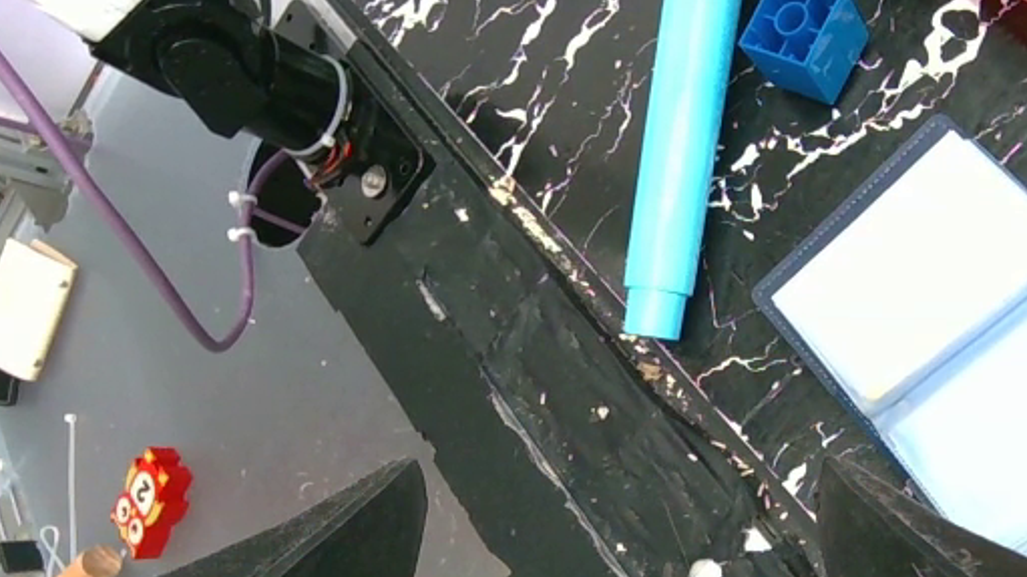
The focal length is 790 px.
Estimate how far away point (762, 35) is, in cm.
31.6
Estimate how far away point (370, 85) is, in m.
0.490
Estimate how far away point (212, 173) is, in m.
0.579
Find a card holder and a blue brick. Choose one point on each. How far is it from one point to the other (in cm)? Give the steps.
Card holder: pixel (1007, 364), depth ≈ 28.2 cm
Blue brick: pixel (806, 35), depth ≈ 30.6 cm
Gap across the image ≈ 14.5 cm
Depth gap = 30.6 - 28.2 = 2.4 cm
Total distance = sqrt(gap across the image^2 + depth gap^2) = sqrt(14.5^2 + 2.4^2) = 14.7 cm
